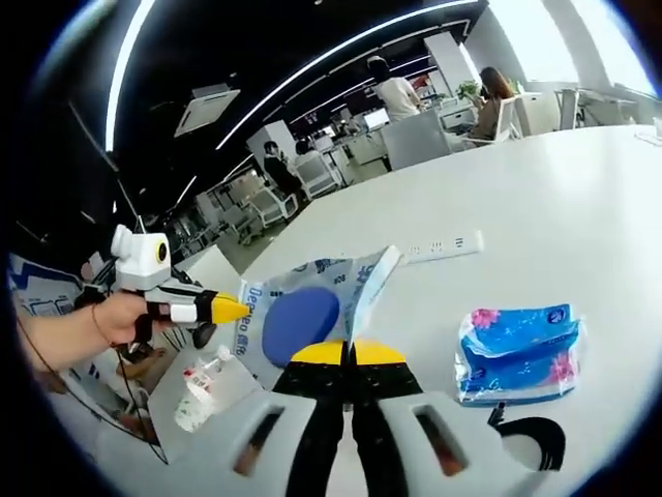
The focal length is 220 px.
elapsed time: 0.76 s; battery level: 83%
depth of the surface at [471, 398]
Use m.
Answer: 0.14
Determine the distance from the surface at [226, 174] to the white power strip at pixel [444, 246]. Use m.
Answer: 6.27
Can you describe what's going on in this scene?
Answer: A hand-held gripper with yellow tips is working over a white table in an office, with a second one held in a hand at the left. On the table are a blue oval object on a printed plastic bag, a blue flowered package and a power strip. People, desks and chairs fill the background under long strip lights.
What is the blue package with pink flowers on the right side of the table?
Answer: It looks like a soft plastic pack of tissues or wipes.
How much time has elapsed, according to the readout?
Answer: 0.76 s
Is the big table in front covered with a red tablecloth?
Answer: No, the table has a bare white surface.
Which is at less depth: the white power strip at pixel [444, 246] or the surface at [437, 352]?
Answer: surface at [437, 352]
